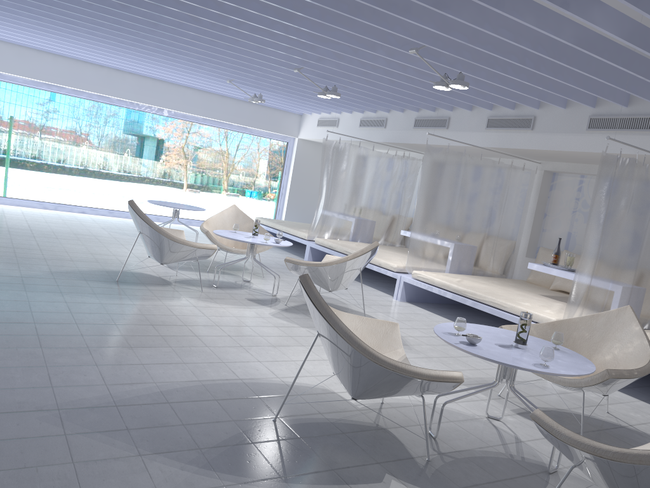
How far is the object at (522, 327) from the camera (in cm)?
297.5
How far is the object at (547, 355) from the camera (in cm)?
268.3
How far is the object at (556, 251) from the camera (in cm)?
607.1
